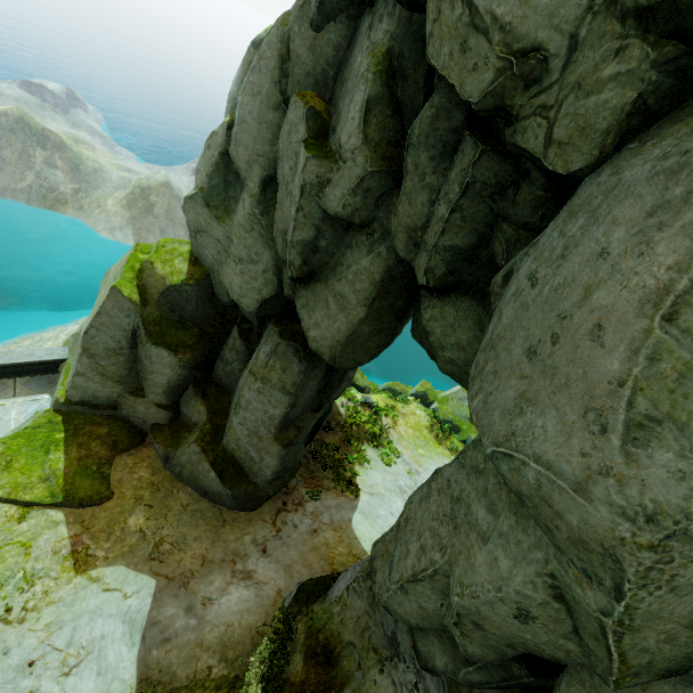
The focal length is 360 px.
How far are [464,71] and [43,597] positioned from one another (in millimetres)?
14510

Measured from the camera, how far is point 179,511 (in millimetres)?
12200

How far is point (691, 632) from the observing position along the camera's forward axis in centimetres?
241

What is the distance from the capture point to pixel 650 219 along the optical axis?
226 centimetres

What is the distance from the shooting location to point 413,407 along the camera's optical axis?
2622 centimetres

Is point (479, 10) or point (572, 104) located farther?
point (479, 10)

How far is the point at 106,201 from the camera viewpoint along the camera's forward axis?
39.9 meters

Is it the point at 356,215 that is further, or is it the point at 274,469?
the point at 274,469

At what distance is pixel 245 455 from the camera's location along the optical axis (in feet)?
40.8

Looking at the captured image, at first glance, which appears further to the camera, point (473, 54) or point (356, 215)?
point (356, 215)

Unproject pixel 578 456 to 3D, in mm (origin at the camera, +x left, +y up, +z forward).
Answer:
(-1483, -706, 2358)

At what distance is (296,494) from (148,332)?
25.9 feet

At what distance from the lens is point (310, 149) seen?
21.6 ft

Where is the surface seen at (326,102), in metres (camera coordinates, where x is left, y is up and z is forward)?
(0.40, 4.82, 7.21)

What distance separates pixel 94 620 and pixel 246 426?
625 cm

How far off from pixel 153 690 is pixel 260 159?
1312 centimetres

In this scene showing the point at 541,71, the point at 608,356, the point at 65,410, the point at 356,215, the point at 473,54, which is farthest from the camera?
the point at 65,410

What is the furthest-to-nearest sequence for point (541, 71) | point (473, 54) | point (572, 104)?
point (473, 54), point (541, 71), point (572, 104)

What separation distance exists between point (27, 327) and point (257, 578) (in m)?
28.8

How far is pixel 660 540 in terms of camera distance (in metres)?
2.07

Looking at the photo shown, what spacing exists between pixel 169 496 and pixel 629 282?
14.0m

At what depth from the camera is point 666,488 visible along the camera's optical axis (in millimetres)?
2041

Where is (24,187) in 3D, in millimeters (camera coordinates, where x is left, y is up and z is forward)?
(33306, 16412, 37197)
